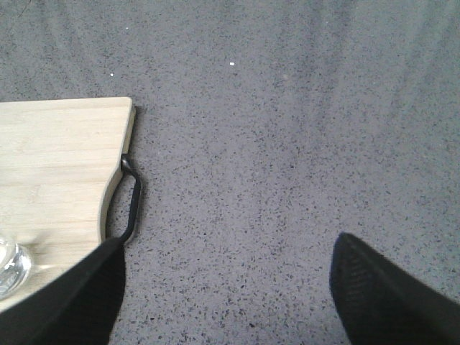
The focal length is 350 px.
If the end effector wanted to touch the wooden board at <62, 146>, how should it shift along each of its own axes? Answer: left: 6.5 in / down: 1.4 in / forward: 9.3 in
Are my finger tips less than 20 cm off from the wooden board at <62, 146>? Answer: nope
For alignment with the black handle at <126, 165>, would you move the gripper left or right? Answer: left
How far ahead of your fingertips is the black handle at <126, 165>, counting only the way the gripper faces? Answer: 8.6 in
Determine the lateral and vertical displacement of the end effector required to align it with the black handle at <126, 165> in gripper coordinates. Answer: left: 3.9 in / down: 1.9 in
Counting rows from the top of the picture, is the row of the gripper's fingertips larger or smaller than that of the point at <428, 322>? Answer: smaller
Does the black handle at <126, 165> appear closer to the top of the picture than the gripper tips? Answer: yep
